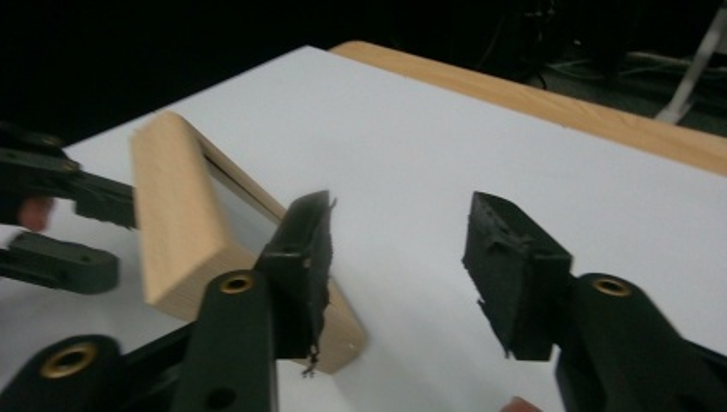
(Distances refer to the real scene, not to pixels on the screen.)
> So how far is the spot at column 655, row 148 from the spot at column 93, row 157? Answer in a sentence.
It comes to 56.6 centimeters.
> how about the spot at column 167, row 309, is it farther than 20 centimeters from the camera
nope
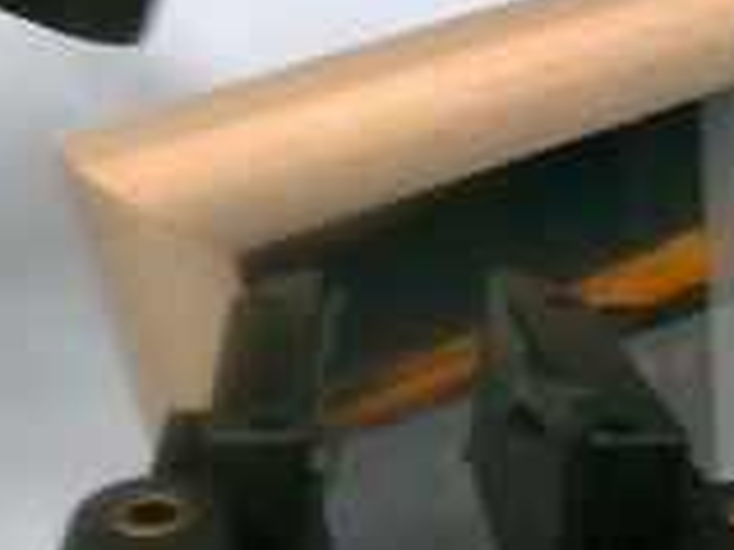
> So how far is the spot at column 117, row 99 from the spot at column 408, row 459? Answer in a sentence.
It comes to 21.3 centimeters.
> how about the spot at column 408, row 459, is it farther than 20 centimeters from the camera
nope
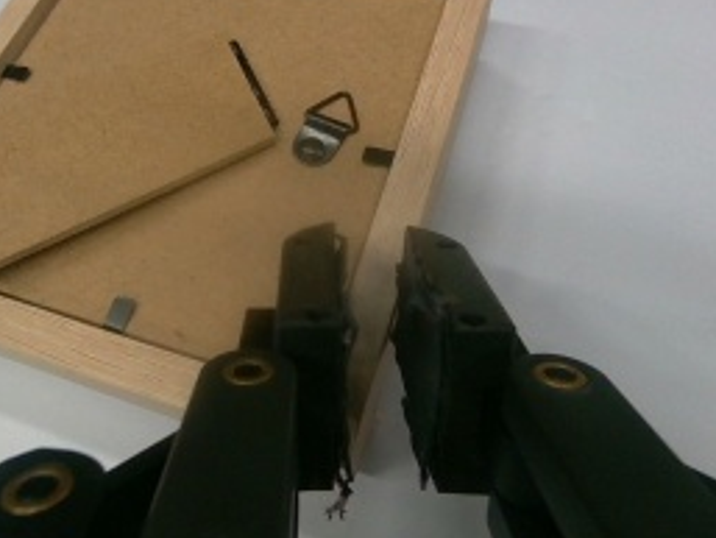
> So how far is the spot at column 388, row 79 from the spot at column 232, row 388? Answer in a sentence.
It comes to 8.2 centimeters.
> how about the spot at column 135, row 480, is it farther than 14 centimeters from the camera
nope
